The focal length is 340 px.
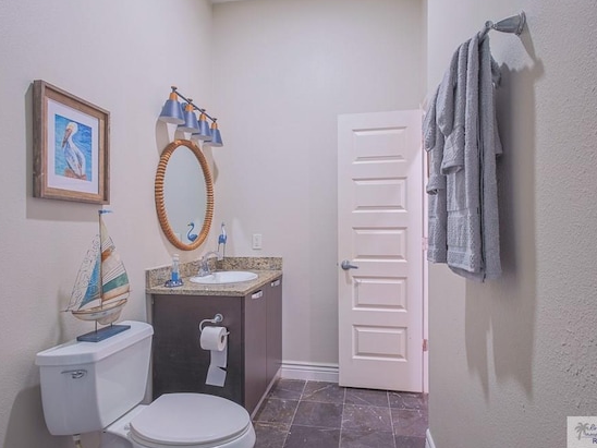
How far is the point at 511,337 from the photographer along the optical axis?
85cm

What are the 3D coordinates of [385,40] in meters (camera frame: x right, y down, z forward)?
(0.66, -1.39, 2.57)

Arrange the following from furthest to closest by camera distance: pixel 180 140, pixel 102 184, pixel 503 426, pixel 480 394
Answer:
1. pixel 180 140
2. pixel 102 184
3. pixel 480 394
4. pixel 503 426

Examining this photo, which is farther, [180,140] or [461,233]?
[180,140]

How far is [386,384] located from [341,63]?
241 centimetres

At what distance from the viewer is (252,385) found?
1.95 metres

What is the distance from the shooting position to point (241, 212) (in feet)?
9.08

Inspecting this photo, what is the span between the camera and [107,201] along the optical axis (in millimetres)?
1593

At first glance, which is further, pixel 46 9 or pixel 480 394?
pixel 46 9

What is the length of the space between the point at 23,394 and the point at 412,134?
8.00ft

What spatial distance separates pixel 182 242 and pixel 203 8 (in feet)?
6.06

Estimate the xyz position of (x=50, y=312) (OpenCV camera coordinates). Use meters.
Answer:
(-0.95, 0.34, 1.31)

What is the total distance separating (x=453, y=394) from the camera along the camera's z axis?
1308 mm

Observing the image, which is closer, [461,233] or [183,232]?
[461,233]

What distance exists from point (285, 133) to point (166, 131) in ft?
3.11

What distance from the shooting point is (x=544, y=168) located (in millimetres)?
708

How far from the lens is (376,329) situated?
96.0 inches

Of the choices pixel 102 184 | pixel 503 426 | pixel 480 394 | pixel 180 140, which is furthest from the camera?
pixel 180 140

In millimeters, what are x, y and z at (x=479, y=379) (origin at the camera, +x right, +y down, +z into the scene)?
(557, 478, 1045)

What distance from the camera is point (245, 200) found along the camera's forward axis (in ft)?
9.08

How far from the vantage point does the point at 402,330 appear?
2404 mm

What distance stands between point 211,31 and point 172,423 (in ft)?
9.19

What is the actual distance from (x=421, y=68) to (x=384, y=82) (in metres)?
0.28
